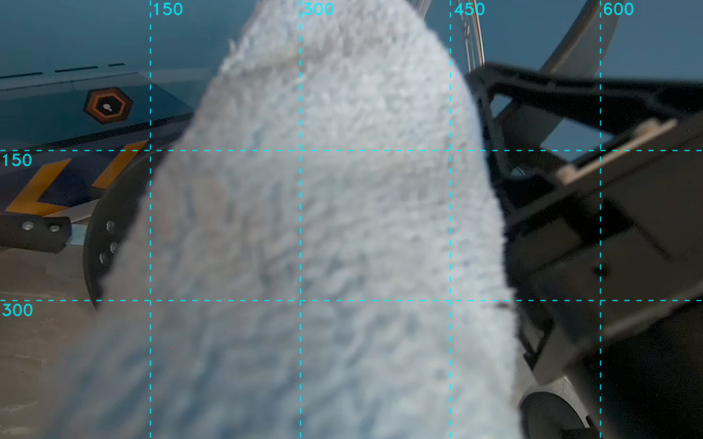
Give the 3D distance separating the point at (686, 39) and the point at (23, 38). 66.1 cm.
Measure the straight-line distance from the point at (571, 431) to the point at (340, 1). 56.2 cm.
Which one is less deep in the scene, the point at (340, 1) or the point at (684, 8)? The point at (340, 1).
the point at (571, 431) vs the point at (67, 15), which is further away The point at (571, 431).
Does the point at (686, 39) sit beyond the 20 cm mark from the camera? Yes.
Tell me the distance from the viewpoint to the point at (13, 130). 33.8 cm.
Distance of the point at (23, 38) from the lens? 29.6 cm.
